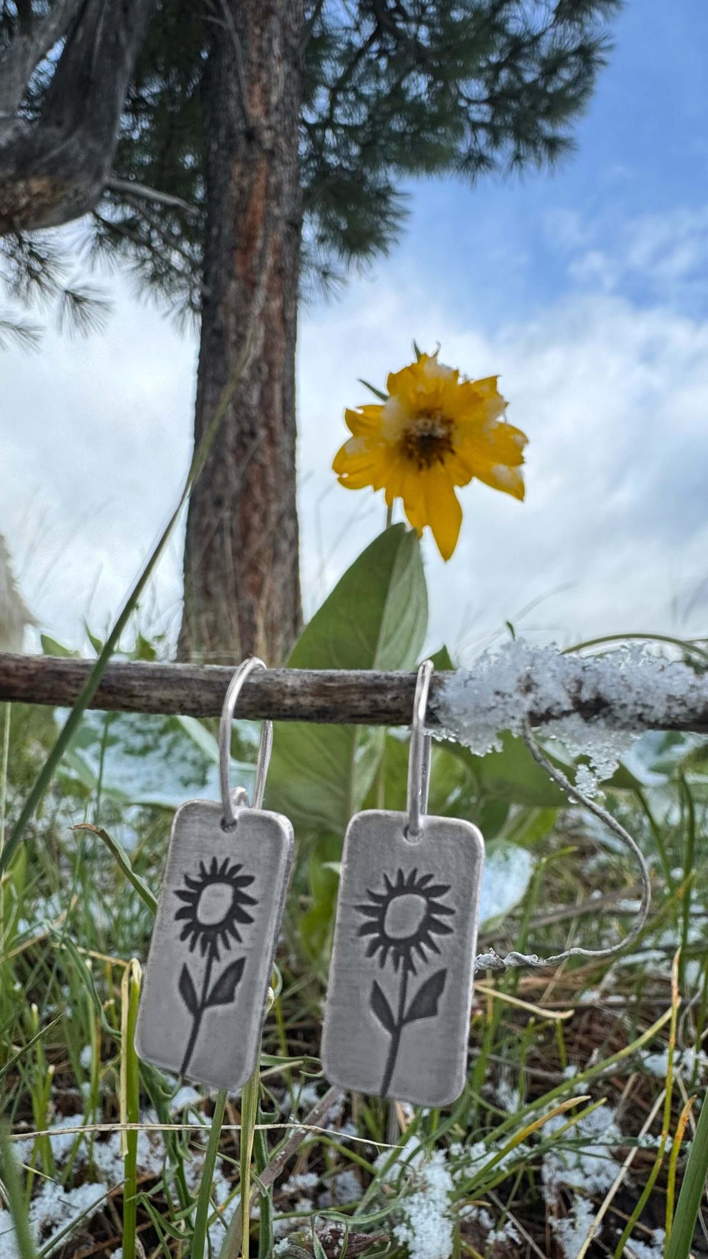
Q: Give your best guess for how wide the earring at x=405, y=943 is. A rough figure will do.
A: 0.01m or so.
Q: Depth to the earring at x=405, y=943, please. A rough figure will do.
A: Around 0.09m.
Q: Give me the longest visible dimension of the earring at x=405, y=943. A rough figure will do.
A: It measures roughly 0.03m.
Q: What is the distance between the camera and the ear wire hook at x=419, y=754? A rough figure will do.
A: Maybe 0.09m.
